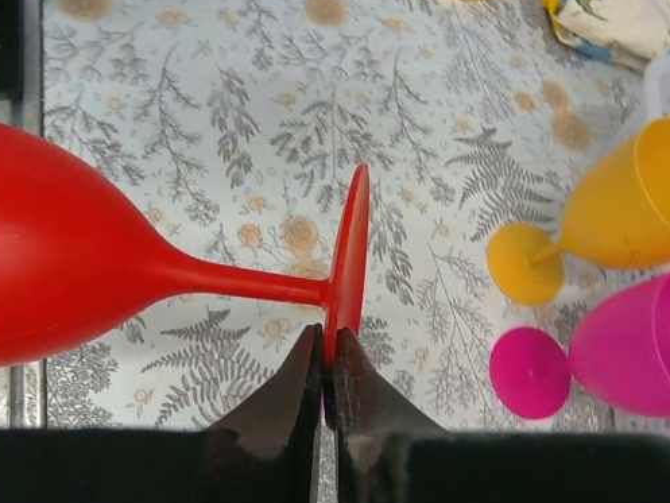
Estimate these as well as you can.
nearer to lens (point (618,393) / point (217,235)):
Point (618,393)
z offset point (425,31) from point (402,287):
0.092m
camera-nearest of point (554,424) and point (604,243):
Point (604,243)
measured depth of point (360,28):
0.490m
